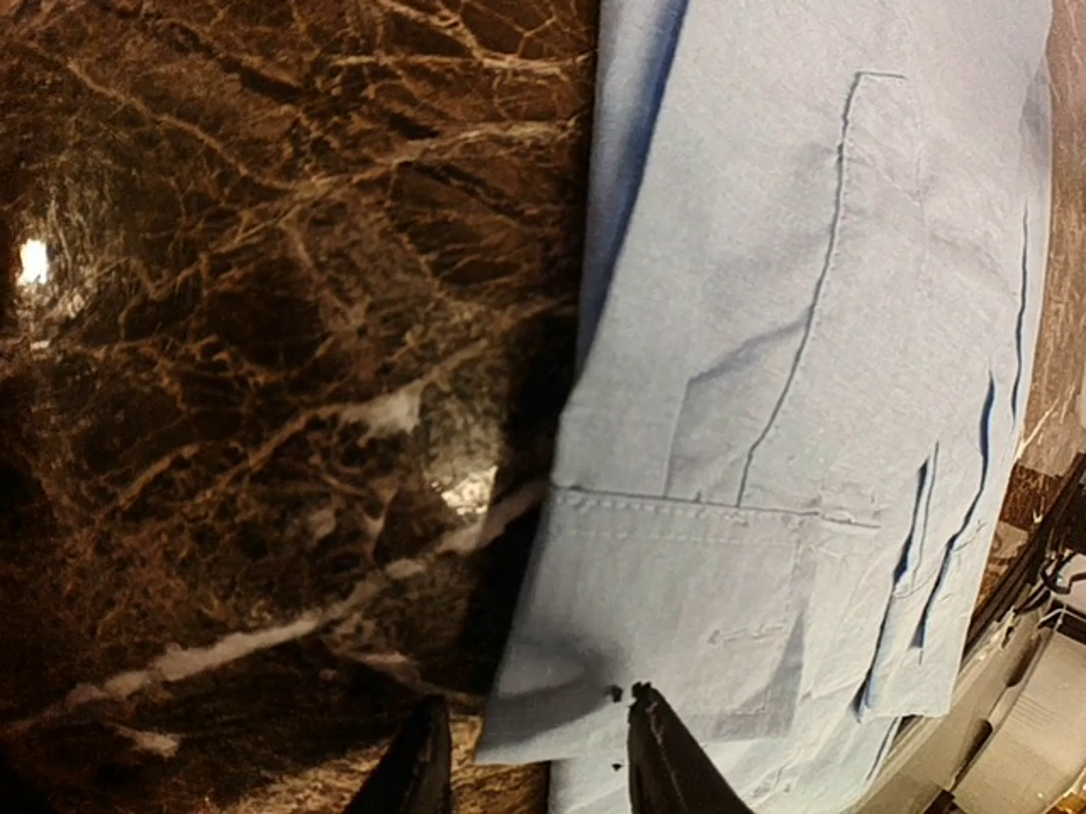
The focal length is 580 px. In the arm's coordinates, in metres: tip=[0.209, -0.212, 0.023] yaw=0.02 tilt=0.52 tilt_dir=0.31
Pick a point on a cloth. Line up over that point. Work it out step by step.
Cloth: pixel (817, 253)
Where the gripper would land: (532, 706)
Offset right in the picture ~ 0.065 m
Offset up in the picture ~ 0.078 m
Picture right, in the arm's axes = (cos(yaw), sin(yaw)) = (cos(0.02), sin(0.02)) = (1.000, 0.020)
Picture up, in the arm's axes = (-sin(yaw), cos(yaw)) = (-0.020, 1.000)
Move = offset right * picture right + offset up * picture up = 0.065 * (1.000, 0.020) + 0.078 * (-0.020, 1.000) = (0.063, 0.079) m
Target = tip + move = (0.209, -0.212) + (0.063, 0.079) = (0.272, -0.133) m
Distance to move = sqrt(0.063**2 + 0.079**2) = 0.101 m
Lined up to begin with (within 0.02 m)? 0.101 >= 0.02, so no
